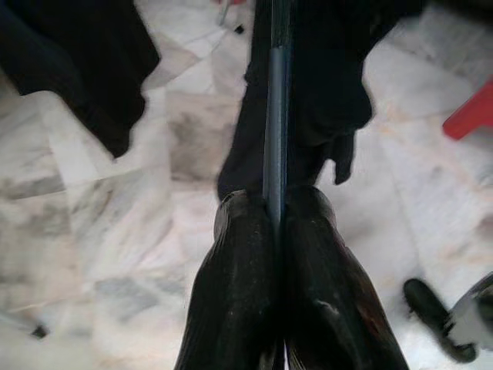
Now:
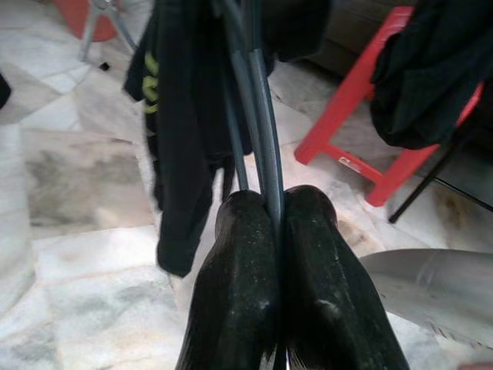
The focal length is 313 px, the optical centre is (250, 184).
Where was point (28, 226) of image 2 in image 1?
[169, 179]
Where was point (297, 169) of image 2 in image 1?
[445, 146]
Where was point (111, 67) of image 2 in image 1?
[245, 30]
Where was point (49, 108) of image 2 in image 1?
[190, 72]
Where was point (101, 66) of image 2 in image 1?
[236, 30]
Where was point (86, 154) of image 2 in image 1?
[218, 117]
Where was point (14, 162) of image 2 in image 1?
[160, 121]
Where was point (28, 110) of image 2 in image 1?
[172, 75]
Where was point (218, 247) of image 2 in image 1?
on the gripper
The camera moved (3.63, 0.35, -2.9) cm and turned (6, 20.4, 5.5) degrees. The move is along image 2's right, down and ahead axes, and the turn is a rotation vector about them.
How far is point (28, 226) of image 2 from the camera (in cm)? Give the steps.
Same point in image 1: (169, 179)
Lens distortion: small
Corrected for the turn = (169, 179) rotated by (-6, -20.4, -5.5) degrees = (32, 230)
Shift in x = 32 − 28 = 4 px, too small to triangulate
Depth ≈ 81.0 cm
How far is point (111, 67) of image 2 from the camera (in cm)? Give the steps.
Same point in image 1: (245, 30)
Lens distortion: small
Corrected for the turn = (245, 30) rotated by (-6, -20.4, -5.5) degrees = (117, 65)
Shift in x = 117 − 111 = 6 px, too small to triangulate
Depth ≈ 108.5 cm
